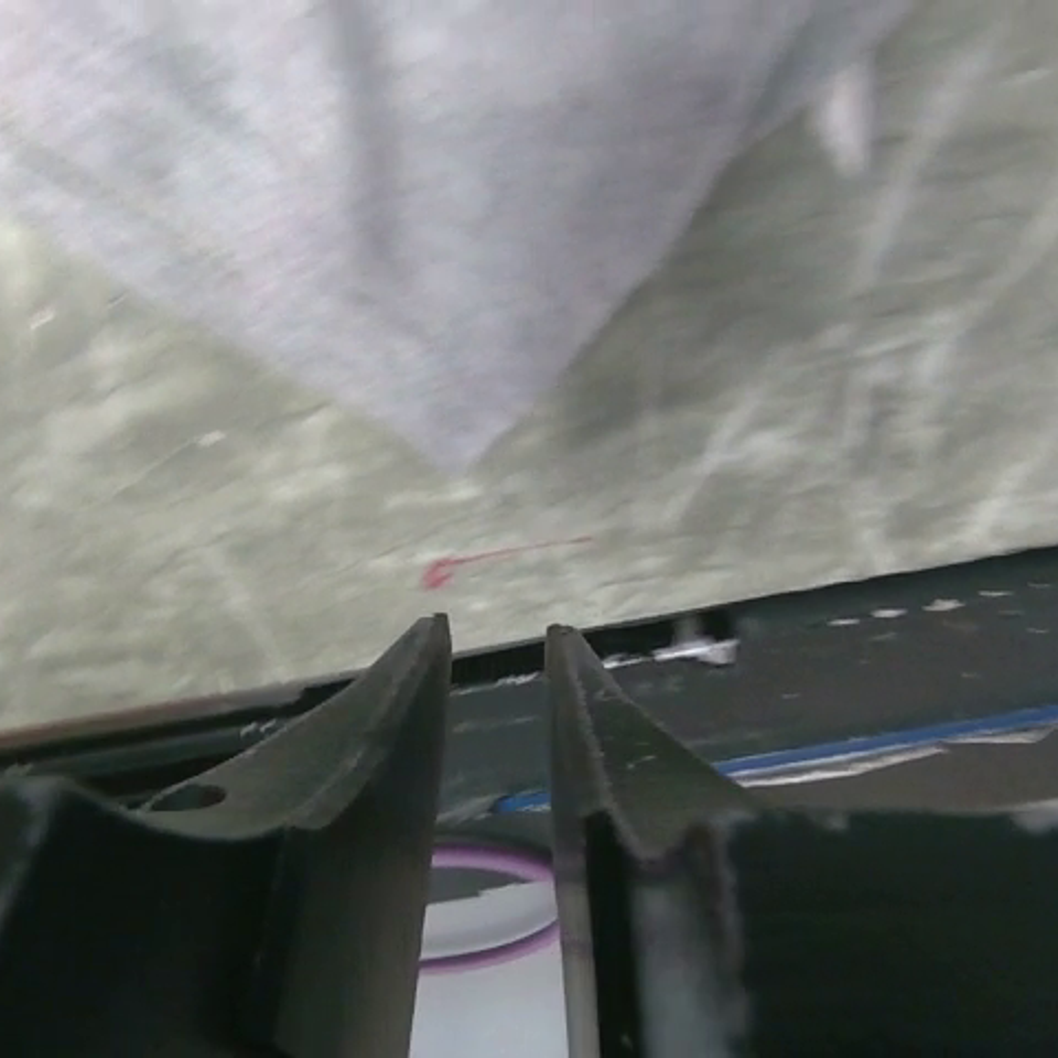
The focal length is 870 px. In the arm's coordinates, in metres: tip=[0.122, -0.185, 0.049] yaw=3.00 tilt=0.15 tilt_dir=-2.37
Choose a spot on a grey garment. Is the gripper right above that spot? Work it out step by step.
Grey garment: at (408, 199)
Spot straight below the gripper: (485, 476)
Error right in the image ≈ -0.011 m
Error up in the image ≈ 0.060 m
Image right, in the arm's axes = (cos(yaw), sin(yaw)) = (cos(3.00), sin(3.00)) = (-0.990, 0.141)
Image up, in the arm's axes = (-sin(yaw), cos(yaw)) = (-0.141, -0.990)
Move = error right × image right + error up × image up = -0.011 × (-0.990, 0.141) + 0.060 × (-0.141, -0.990) = (0.002, -0.061) m
New position = tip + move = (0.122, -0.185) + (0.002, -0.061) = (0.124, -0.246) m
Distance to move = √(0.002² + (-0.061)²) = 0.061 m
Lined up (within 0.02 m)? 0.061 ≥ 0.02, so no
